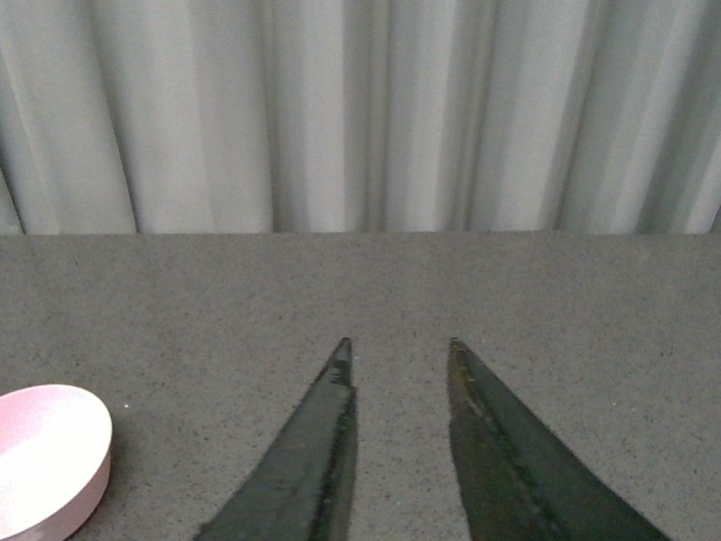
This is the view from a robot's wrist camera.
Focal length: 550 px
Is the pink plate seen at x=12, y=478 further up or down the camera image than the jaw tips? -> down
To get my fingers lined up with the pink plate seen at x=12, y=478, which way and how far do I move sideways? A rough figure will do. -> left 25 cm
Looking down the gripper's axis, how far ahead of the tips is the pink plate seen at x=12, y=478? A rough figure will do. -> 17 cm
